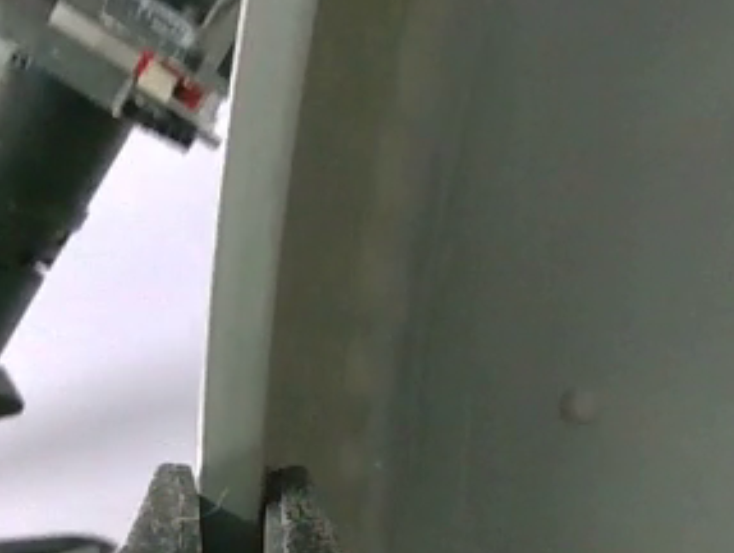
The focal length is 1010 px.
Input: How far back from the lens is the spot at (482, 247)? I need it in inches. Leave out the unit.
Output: 6.3
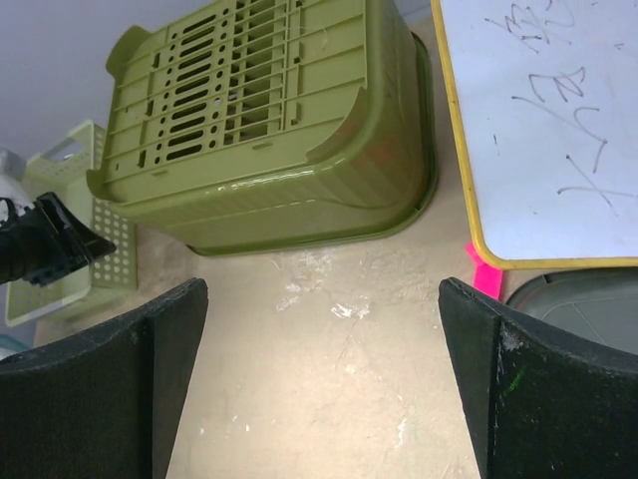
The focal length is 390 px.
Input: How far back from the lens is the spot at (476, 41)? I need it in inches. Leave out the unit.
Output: 11.8
